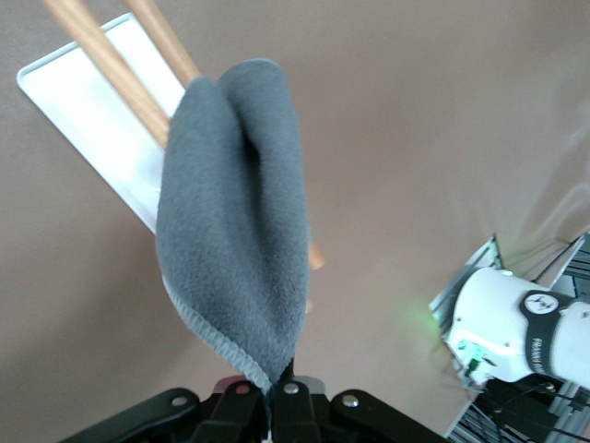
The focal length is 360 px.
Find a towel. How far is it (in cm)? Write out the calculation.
Position in the image: (232, 237)
Opposite edges: (157, 225), (307, 225)
Size in pixels = 307 − 157 = 150 px
Real size ≈ 5.7 cm
Distance = focal length × real size / size in pixels = 360 × 5.7 / 150 = 13.7 cm
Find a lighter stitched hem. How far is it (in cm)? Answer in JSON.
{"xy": [207, 332], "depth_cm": 12.3}
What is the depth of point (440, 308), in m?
0.579
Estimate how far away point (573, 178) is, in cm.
76.7
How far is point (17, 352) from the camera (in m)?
0.282
